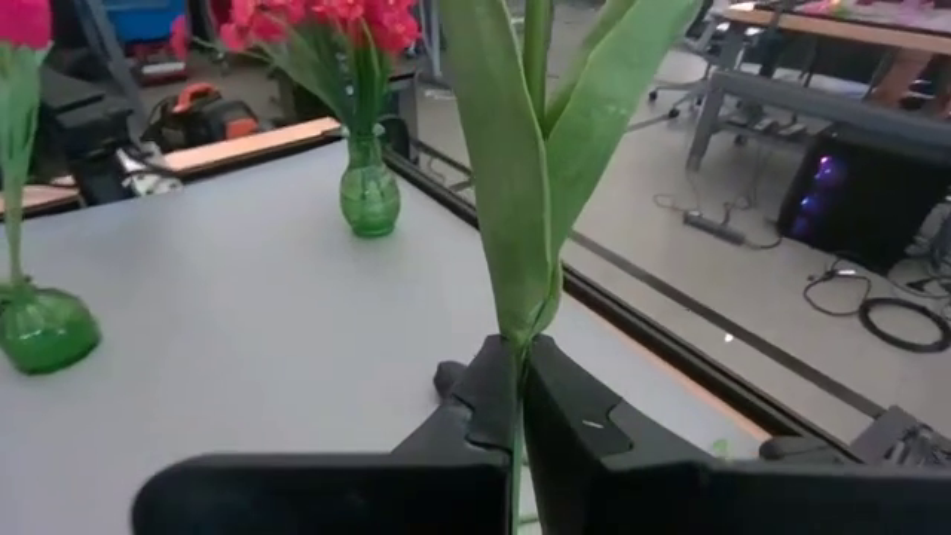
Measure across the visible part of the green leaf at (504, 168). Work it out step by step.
Real span ≈ 1.5 cm
Edges: (474, 175), (544, 161)
Apparent span = sqrt((544 - 474)^2 + (175 - 161)^2) = 71 px
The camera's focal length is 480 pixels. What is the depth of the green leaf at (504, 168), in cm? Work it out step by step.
Distance = focal length * real span / apparent span = 480 * 1.5 / 71 = 10.1 cm
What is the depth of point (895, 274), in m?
1.93
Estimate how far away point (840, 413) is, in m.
1.39
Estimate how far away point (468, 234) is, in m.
0.61
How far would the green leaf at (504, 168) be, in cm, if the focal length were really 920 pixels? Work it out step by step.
Distance = focal length * real span / apparent span = 920 * 1.5 / 71 = 19.4 cm
